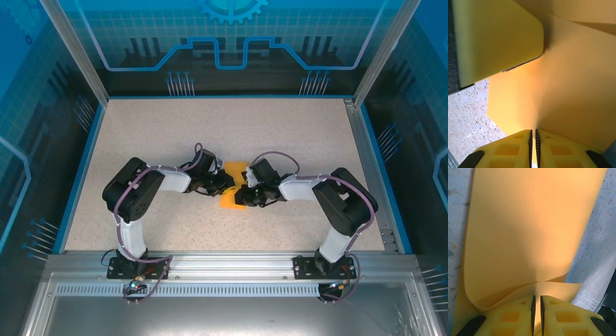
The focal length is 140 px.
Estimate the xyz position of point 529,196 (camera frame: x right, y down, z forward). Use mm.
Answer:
(-1, -26, 63)

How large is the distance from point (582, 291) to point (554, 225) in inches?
6.75

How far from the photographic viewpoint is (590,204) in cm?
11.7

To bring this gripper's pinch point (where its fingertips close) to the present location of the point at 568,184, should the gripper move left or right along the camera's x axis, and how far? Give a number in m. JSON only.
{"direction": "right", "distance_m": 0.019}

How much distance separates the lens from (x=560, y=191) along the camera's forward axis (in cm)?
7.9

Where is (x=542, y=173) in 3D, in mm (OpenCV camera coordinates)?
(5, -37, 63)

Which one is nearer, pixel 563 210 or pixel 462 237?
pixel 462 237

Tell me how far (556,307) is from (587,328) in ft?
0.061

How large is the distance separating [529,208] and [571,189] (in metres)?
0.038

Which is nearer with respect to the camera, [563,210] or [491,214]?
[491,214]

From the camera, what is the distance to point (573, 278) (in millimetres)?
158

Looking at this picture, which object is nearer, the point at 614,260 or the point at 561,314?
the point at 561,314

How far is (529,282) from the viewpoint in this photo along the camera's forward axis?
0.088 meters

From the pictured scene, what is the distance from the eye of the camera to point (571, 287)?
0.144m

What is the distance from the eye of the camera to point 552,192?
74 millimetres

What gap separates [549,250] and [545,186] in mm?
40

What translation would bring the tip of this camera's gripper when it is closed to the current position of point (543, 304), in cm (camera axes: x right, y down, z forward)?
(0.3, -0.5, -1.8)

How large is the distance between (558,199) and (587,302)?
0.913ft

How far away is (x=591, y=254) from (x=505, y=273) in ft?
0.484

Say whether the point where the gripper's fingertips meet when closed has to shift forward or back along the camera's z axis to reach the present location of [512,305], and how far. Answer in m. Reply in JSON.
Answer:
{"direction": "back", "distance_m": 0.018}

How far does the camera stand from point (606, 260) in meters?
0.289

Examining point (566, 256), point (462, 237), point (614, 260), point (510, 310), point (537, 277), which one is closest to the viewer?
point (462, 237)

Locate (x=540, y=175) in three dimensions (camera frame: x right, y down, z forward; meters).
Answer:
(0.004, -0.036, 0.063)

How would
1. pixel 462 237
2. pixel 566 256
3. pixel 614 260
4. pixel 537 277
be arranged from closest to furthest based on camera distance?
pixel 462 237
pixel 537 277
pixel 566 256
pixel 614 260

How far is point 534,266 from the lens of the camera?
8.6 centimetres

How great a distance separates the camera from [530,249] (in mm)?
78

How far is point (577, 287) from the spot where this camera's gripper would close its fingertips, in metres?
0.086
